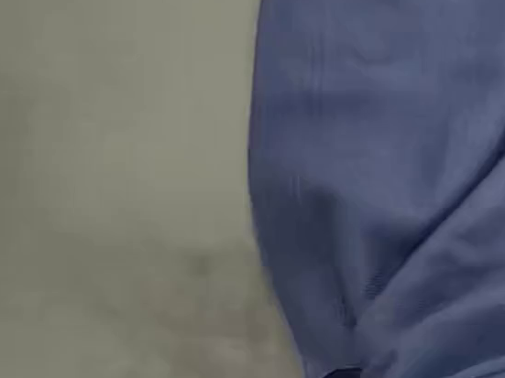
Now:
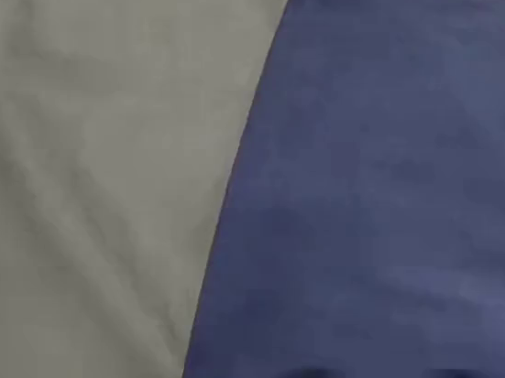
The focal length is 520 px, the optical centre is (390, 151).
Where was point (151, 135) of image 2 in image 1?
out of view
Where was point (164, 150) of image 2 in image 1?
out of view
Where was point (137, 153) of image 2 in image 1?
out of view
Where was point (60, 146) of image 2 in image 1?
out of view
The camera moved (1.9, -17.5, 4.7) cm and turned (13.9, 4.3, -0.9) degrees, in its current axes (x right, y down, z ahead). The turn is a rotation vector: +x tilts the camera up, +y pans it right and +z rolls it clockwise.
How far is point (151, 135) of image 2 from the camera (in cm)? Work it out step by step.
Same point in image 1: out of view, so can't triangulate
Estimated depth: about 19.9 cm
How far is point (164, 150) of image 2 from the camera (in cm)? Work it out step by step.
Same point in image 1: out of view, so can't triangulate
Estimated depth: about 19.7 cm
